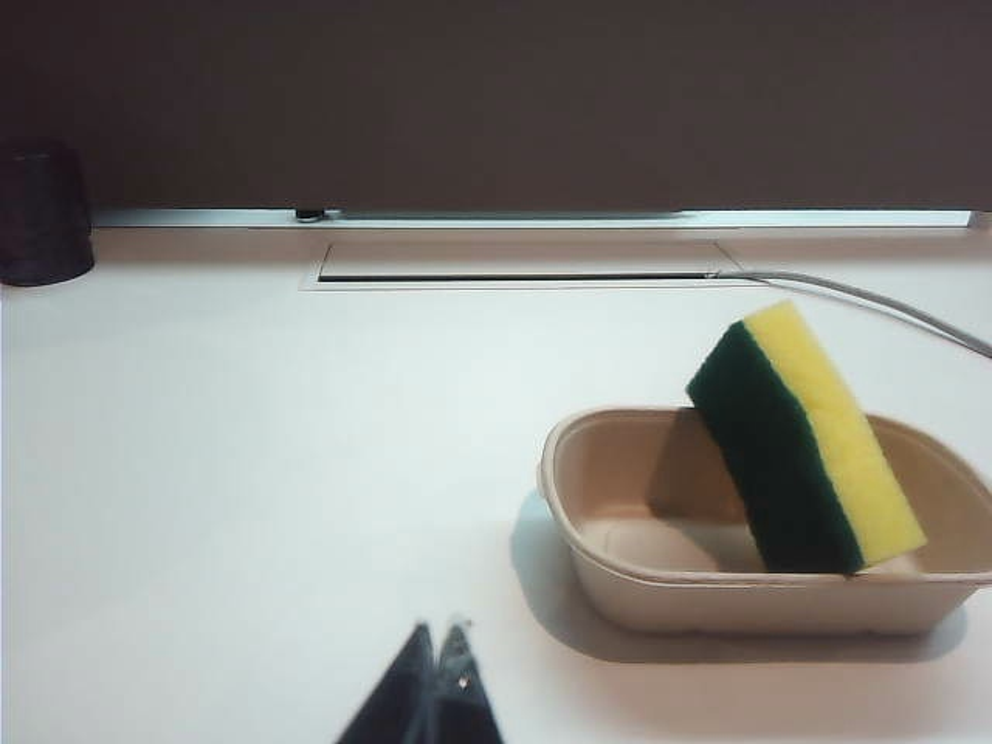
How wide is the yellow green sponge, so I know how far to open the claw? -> Around 62 millimeters, I'd say.
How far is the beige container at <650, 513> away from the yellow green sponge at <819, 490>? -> It comes to 100 millimeters.
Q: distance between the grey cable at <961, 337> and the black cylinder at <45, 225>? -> About 702 millimeters, straight-line.
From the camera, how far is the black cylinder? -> Somewhere near 549 millimeters.
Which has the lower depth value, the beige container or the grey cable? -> It looks like the beige container is nearer.
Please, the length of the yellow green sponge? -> About 102 millimeters, I think.
